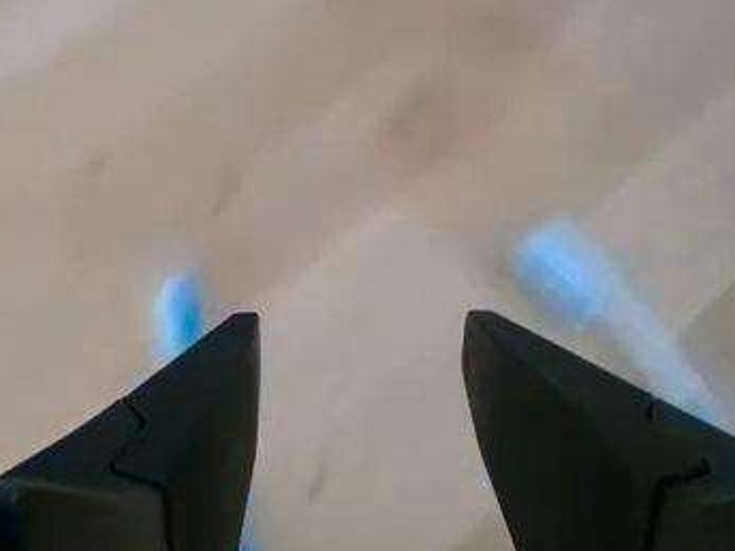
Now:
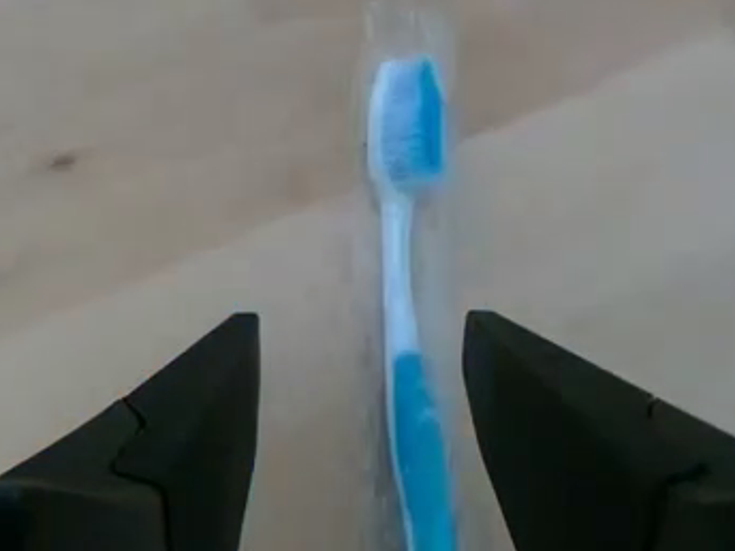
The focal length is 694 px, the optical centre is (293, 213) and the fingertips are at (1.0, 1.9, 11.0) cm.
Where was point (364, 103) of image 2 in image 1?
[152, 318]
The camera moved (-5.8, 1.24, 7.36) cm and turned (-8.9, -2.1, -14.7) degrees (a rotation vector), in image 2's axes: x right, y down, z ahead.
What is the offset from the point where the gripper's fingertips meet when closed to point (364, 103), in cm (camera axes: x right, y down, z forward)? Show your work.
Same point in image 1: (152, 318)
Lens distortion: small
Corrected for the turn = (152, 318) rotated by (8.9, 2.1, 14.7) degrees = (171, 175)
Shift in x = 171 - 364 = -193 px
Pixels from centre = 171 - 293 = -122 px
Depth = (focal length × move right - pixels from centre × move ahead) / shift = (694 × (-5.8) - (-122) × 7.36) / (-193) = (-4025.2 - (-897.92)) / (-193) = -3127.28 / (-193) = 16.2 cm
Right of the camera = (x - centre x) × depth / focal length = (364 - 293) × 16.2 / 694 = 1.7 cm
Down from the camera = (y - centre y) × depth / focal length = (103 - 213) × 16.2 / 694 = -2.6 cm
From the fingertips = (right, down, depth) - fingertips = (1.7, -2.6, 16.2) - (1.0, 1.9, 11.0) = (0.7, -4.5, 5.2) cm
Is that point where the fingertips would close? no
